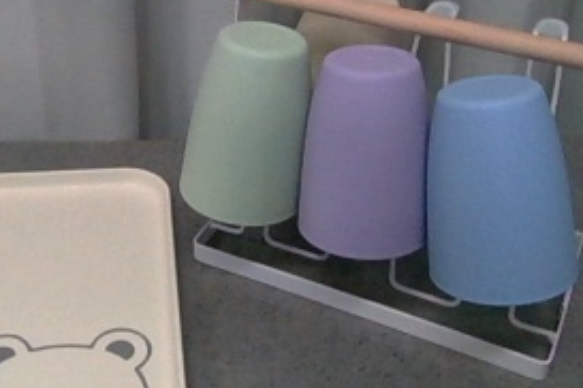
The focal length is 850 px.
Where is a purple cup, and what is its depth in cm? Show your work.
Position in the image: (361, 203)
Endpoints: (360, 259), (367, 46)
Apparent span = √((367 - 360)² + (259 - 46)²) = 213 px
Real span ≈ 11.7 cm
Depth = focal length × real span / apparent span = 850 × 11.7 / 213 = 46.7 cm
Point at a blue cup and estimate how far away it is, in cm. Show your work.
Position in the image: (498, 192)
Endpoints: (502, 75), (502, 305)
Apparent span = 305 - 75 = 230 px
Real span ≈ 11.7 cm
Depth = focal length × real span / apparent span = 850 × 11.7 / 230 = 43.2 cm
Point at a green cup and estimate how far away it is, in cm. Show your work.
Position in the image: (242, 154)
Endpoints: (235, 225), (257, 21)
Apparent span = √((257 - 235)² + (225 - 21)²) = 205 px
Real span ≈ 12.1 cm
Depth = focal length × real span / apparent span = 850 × 12.1 / 205 = 50.2 cm
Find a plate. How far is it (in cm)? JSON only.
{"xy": [43, 278], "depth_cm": 54.8}
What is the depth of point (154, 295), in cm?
53.0
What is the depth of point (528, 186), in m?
0.42
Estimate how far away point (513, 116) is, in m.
0.41
